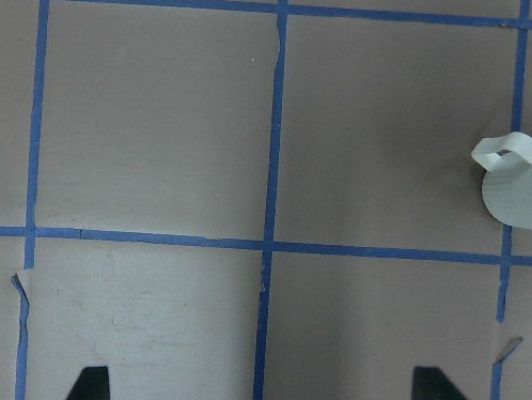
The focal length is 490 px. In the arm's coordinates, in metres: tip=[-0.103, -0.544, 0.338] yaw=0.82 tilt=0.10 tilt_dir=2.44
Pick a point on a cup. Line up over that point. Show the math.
Cup: at (520, 183)
Where the gripper would land: (233, 257)
Gap right in the image ≈ 0.247 m
Gap up in the image ≈ 0.070 m
Image right, in the arm's axes = (cos(yaw), sin(yaw)) = (cos(0.82), sin(0.82)) = (0.682, 0.731)
Image up, in the arm's axes = (-sin(yaw), cos(yaw)) = (-0.731, 0.682)
Move = gap right × image right + gap up × image up = 0.247 × (0.682, 0.731) + 0.070 × (-0.731, 0.682) = (0.117, 0.228) m
Target = tip + move = (-0.103, -0.544) + (0.117, 0.228) = (0.014, -0.316) m
Length of the move = √(0.117² + 0.228²) = 0.256 m
Lined up to begin with (within 0.02 m)? 0.256 ≥ 0.02, so no
